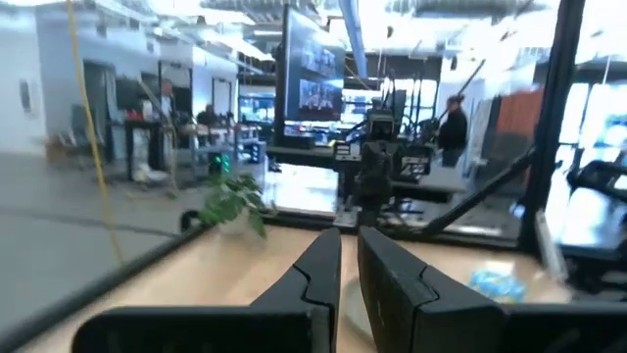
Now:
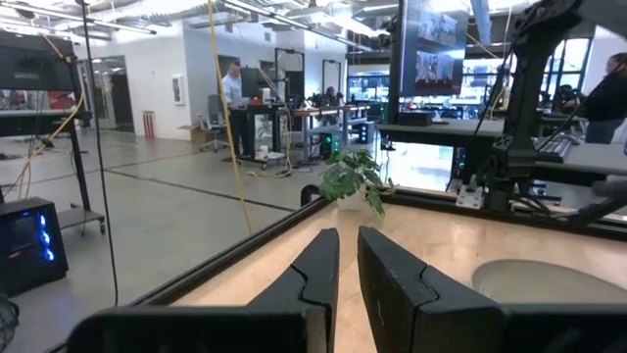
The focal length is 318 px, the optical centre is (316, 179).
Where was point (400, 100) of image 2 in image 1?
[287, 123]
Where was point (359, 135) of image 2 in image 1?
[250, 156]
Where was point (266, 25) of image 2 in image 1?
[149, 36]
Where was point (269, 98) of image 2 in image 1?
[151, 113]
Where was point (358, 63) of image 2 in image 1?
[249, 84]
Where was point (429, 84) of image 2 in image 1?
[312, 110]
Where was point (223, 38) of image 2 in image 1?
[94, 43]
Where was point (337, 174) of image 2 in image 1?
[218, 197]
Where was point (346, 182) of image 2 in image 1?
[227, 206]
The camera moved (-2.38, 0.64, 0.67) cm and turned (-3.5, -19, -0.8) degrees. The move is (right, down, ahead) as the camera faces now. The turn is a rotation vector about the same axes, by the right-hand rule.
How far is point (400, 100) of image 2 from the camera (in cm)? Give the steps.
Match in image 1: (287, 123)
Lens distortion: small
Without the rotation = (287, 123) rotated by (3.5, 19, 0.8) degrees = (395, 101)
Parallax in x = 395 − 400 = -5 px, too small to triangulate
Estimated depth ≈ 119.6 cm
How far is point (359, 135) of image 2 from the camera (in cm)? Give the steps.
Match in image 1: (250, 156)
Lens distortion: small
Without the rotation = (250, 156) rotated by (3.5, 19, 0.8) degrees = (357, 136)
Parallax in x = 357 − 359 = -2 px, too small to triangulate
Estimated depth ≈ 456.6 cm
